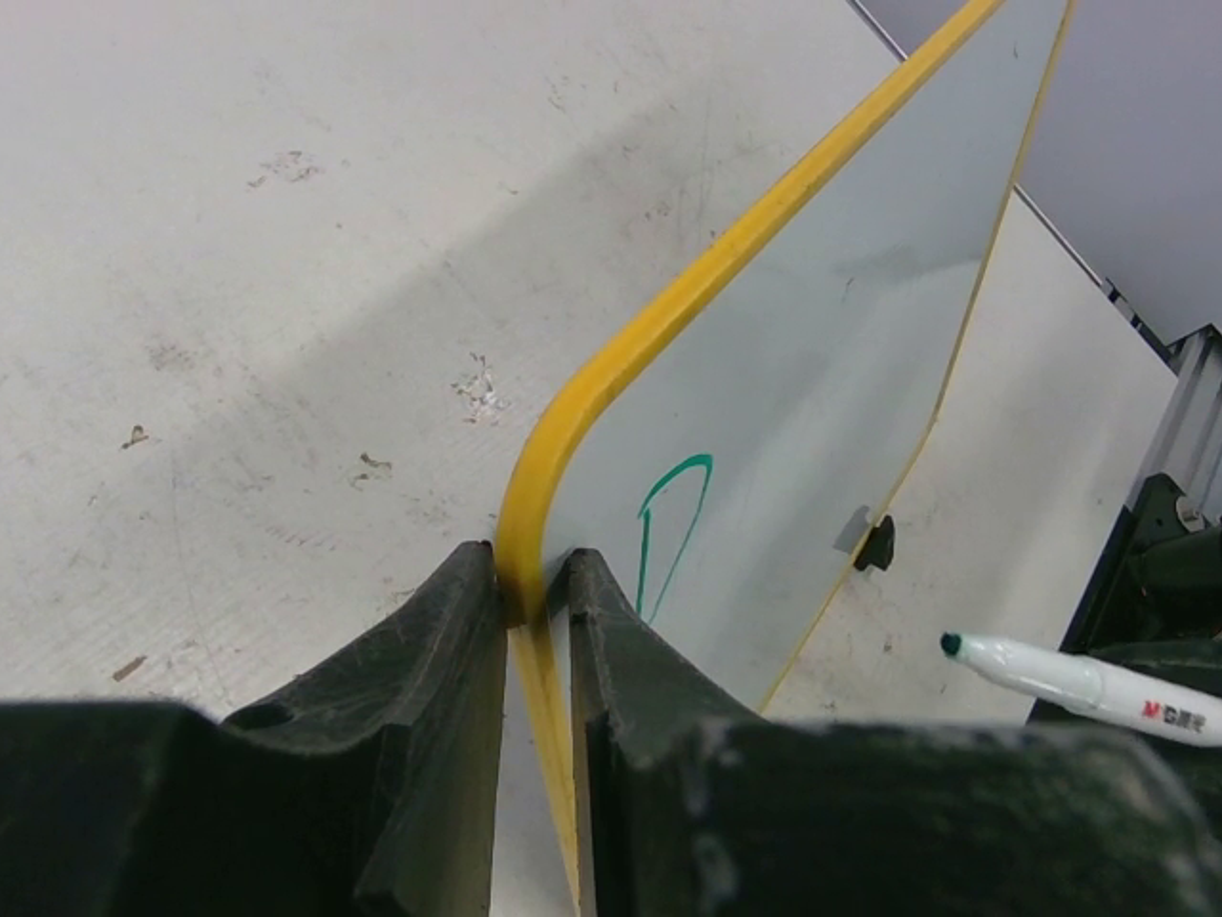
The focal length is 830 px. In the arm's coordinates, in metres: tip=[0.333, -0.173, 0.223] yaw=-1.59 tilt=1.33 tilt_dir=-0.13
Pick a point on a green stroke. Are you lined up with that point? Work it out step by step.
Green stroke: pixel (697, 459)
Going straight down, the gripper lands at: (532, 562)
Gap right in the image ≈ 0.040 m
Gap up in the image ≈ 0.031 m
Image right, in the arm's axes = (cos(yaw), sin(yaw)) = (cos(-1.59), sin(-1.59)) = (-0.019, -1.000)
Image up, in the arm's axes = (-sin(yaw), cos(yaw)) = (1.000, -0.019)
Move = gap right × image right + gap up × image up = 0.040 × (-0.019, -1.000) + 0.031 × (1.000, -0.019) = (0.030, -0.041) m
Goal = tip + move = (0.333, -0.173) + (0.030, -0.041) = (0.363, -0.214) m
Distance to move = √(0.030² + (-0.041)²) = 0.051 m
Lined up (within 0.02 m)? 0.051 ≥ 0.02, so no
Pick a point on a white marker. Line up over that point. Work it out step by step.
White marker: pixel (1114, 696)
Going straight down, the gripper lands at: (532, 562)
Gap right in the image ≈ 0.095 m
Gap up in the image ≈ -0.022 m
Image right, in the arm's axes = (cos(yaw), sin(yaw)) = (cos(-1.59), sin(-1.59)) = (-0.019, -1.000)
Image up, in the arm's axes = (-sin(yaw), cos(yaw)) = (1.000, -0.019)
Move = gap right × image right + gap up × image up = 0.095 × (-0.019, -1.000) + (-0.022) × (1.000, -0.019) = (-0.024, -0.095) m
Goal = tip + move = (0.333, -0.173) + (-0.024, -0.095) = (0.309, -0.268) m
Distance to move = √((-0.024)² + (-0.095)²) = 0.098 m
Lined up before the move (within 0.02 m)? 0.098 ≥ 0.02, so no
